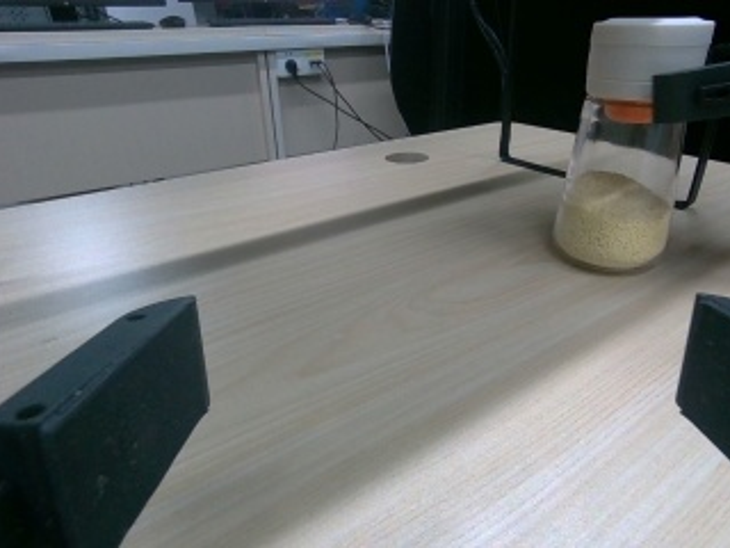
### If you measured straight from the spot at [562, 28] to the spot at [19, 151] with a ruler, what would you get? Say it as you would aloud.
one hundred forty-four centimetres

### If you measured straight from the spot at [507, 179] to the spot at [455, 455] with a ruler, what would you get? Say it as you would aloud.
forty-five centimetres

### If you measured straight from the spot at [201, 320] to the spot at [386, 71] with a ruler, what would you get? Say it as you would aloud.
one hundred seventy centimetres

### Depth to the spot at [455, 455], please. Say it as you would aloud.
twenty-one centimetres

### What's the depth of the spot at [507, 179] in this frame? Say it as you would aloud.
fifty-nine centimetres

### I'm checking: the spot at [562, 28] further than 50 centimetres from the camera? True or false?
true

